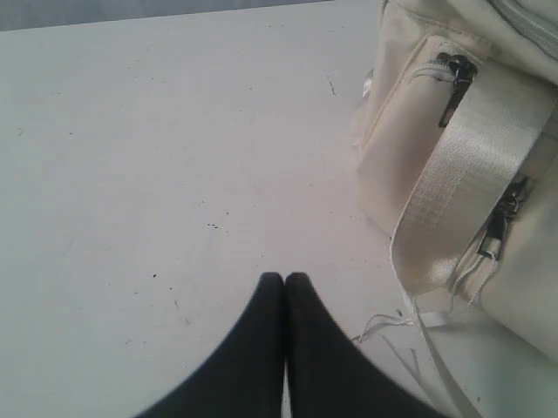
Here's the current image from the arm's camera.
Prompt: Between the point at [51, 128] and the point at [63, 241], which is nearer the lens? Reply in plain English.
Response: That's the point at [63, 241].

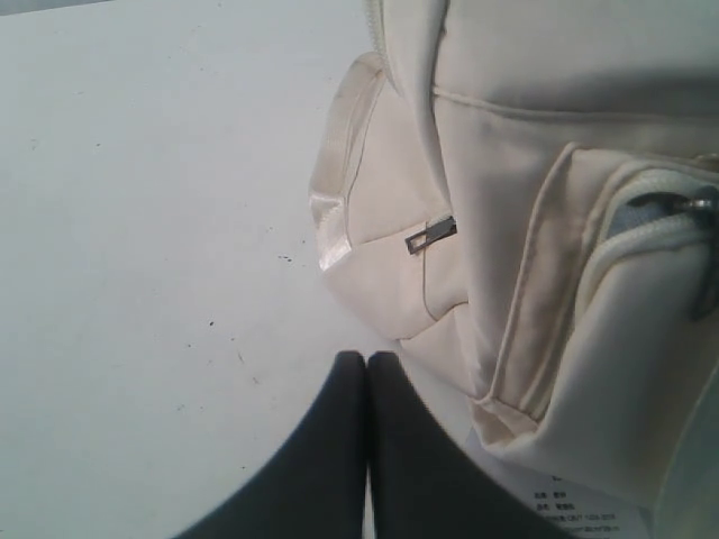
Prompt: Between the point at [140, 475] and the point at [647, 460], which is nearer the lens? Reply in plain English.
Response: That's the point at [647, 460].

